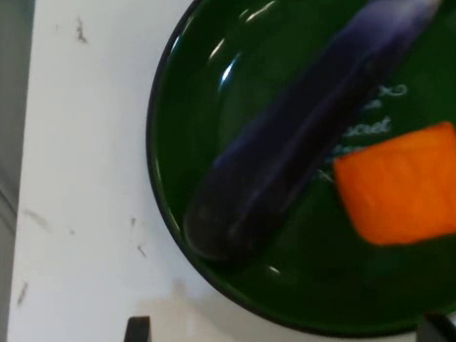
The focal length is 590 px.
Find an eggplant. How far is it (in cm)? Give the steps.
Position in the image: (242, 199)
Endpoints: (279, 94), (339, 138)
Apparent size = √((339 − 279)² + (138 − 94)²) = 74 px
Physical size ≈ 4.1 cm
Distance from the camera = focal length × physical size ÷ apparent size = 590 × 4.1 ÷ 74 = 32.7 cm
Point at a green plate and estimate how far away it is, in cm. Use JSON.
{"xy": [237, 46], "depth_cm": 36.6}
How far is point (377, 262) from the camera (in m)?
0.333
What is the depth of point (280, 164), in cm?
31.4
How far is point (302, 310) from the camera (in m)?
0.326
